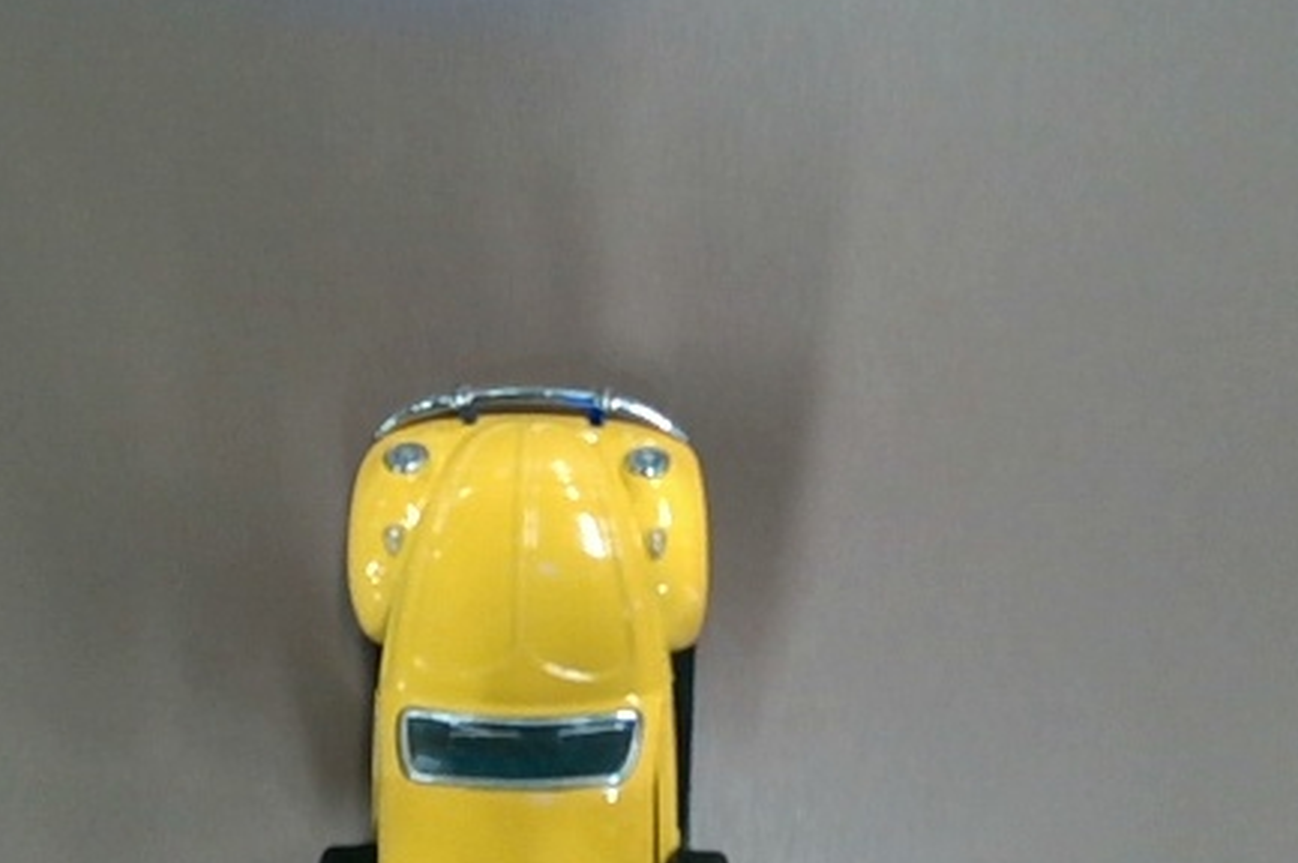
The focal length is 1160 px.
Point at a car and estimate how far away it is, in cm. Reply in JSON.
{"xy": [517, 765], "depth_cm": 13.8}
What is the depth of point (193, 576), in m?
0.165
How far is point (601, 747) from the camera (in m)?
0.139
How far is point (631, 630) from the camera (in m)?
0.141
